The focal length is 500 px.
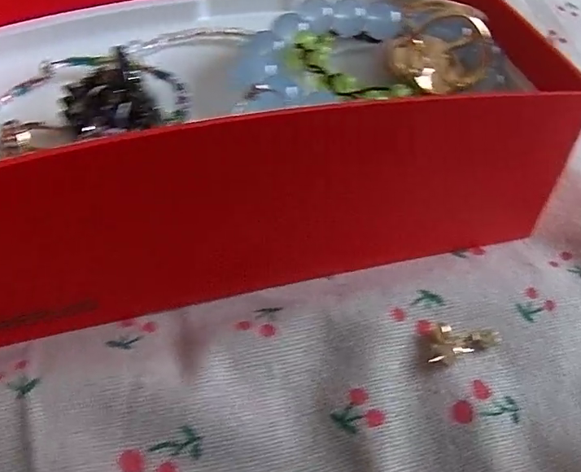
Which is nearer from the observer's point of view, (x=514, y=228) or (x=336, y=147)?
(x=336, y=147)

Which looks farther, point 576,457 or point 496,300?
point 496,300

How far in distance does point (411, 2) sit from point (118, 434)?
164mm

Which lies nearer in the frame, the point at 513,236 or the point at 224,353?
the point at 224,353

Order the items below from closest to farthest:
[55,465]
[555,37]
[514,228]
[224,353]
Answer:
[55,465] → [224,353] → [514,228] → [555,37]

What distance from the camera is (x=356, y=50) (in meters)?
0.174

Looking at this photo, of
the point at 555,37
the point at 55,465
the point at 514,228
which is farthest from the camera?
the point at 555,37

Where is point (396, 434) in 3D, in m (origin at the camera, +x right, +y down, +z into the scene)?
(0.025, 0.046, 0.132)

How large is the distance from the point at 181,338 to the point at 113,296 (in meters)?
0.020

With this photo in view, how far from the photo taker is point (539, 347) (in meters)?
0.149

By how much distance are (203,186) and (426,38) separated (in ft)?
0.285

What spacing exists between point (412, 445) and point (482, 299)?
4.8 centimetres

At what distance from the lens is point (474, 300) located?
0.519ft

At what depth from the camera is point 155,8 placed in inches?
7.00

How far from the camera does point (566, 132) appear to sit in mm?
148

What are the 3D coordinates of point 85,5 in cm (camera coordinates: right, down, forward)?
(-6.4, -7.6, 17.4)

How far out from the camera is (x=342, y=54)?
0.567ft

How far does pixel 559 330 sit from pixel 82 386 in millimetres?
126

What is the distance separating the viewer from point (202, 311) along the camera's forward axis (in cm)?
15.0

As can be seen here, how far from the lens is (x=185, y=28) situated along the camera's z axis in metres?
0.178

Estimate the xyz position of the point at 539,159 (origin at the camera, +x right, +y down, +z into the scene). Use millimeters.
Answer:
(67, -23, 153)

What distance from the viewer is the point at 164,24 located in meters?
0.178
